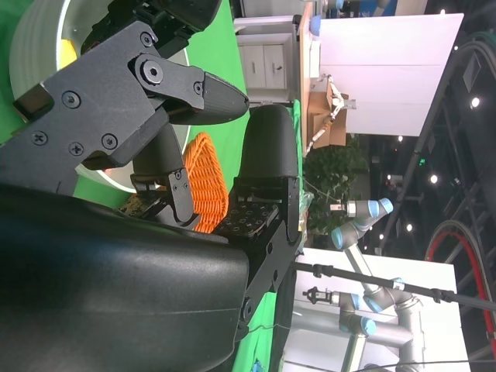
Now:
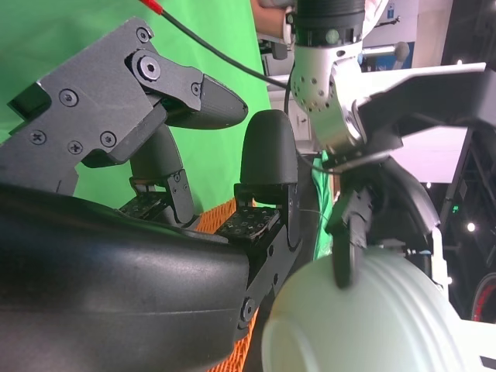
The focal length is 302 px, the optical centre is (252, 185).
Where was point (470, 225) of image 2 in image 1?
[433, 177]
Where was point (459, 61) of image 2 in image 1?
[443, 11]
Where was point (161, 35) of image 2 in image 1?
out of view
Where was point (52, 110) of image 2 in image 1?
on the gripper
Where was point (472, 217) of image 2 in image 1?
[436, 170]
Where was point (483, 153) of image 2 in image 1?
[453, 108]
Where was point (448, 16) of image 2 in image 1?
out of view
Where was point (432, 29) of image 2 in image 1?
out of view
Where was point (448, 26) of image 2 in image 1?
out of view
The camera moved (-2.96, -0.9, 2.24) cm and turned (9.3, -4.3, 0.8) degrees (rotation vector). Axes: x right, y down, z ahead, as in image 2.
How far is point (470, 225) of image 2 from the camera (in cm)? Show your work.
Match in image 1: (433, 177)
Lens distortion: small
With the camera's turn undone = (433, 177) rotated by (-9.3, 4.3, -0.8) degrees = (467, 224)
Disparity in x = 467 - 470 = -3 px, too small to triangulate
Depth ≈ 407.1 cm
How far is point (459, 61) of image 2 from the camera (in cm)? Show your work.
Match in image 1: (443, 11)
Lens distortion: small
With the camera's turn undone = (443, 11) rotated by (-9.3, 4.3, -0.8) degrees = (458, 62)
Disparity in x = 458 - 459 = -1 px, too small to triangulate
Depth ≈ 393.0 cm
